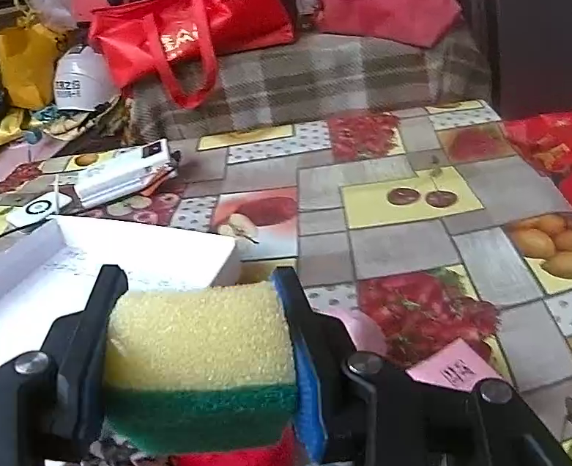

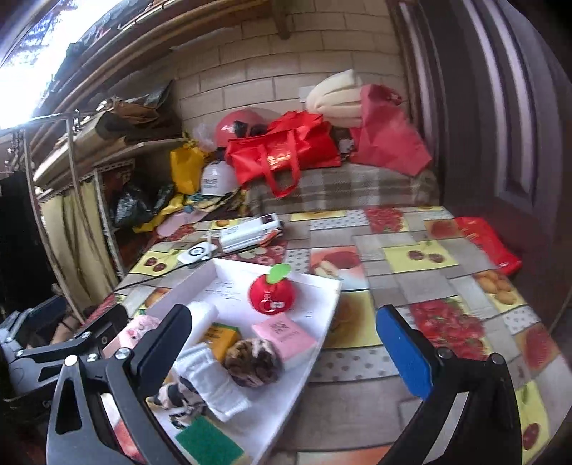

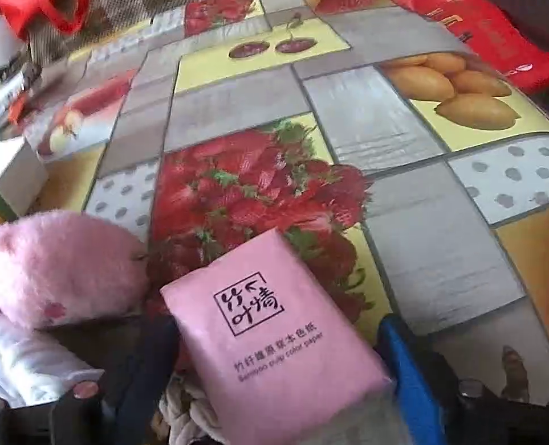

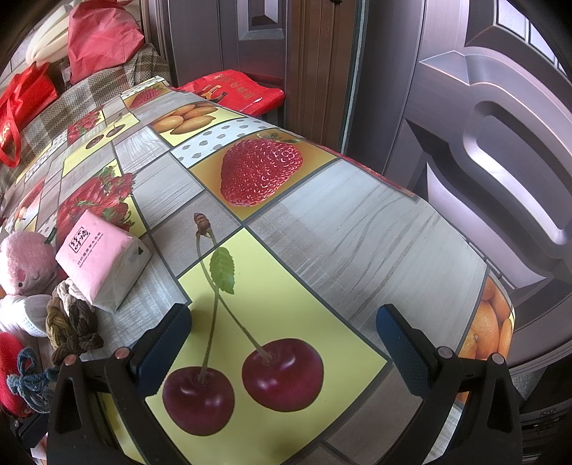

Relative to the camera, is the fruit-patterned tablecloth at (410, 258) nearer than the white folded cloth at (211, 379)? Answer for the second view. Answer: No
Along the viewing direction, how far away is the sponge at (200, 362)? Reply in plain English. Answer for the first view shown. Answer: Somewhere near 8.9 cm.
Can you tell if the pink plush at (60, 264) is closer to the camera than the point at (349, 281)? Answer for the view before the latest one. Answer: Yes
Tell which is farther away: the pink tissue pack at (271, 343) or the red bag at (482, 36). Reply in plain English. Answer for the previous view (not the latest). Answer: The red bag sits farther back.
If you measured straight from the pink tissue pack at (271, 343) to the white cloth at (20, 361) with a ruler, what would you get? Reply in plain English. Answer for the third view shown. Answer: roughly 9.4 cm
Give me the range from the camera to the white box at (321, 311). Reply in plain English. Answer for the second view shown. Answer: It's about 32.0 cm away.
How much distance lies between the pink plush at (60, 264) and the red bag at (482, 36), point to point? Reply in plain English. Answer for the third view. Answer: It's about 64.3 cm.
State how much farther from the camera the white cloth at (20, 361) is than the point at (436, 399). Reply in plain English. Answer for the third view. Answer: 2.6 cm farther.
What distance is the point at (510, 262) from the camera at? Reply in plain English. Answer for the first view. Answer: About 39.9 cm.
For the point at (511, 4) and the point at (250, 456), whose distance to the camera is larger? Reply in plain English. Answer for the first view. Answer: My answer is the point at (511, 4).
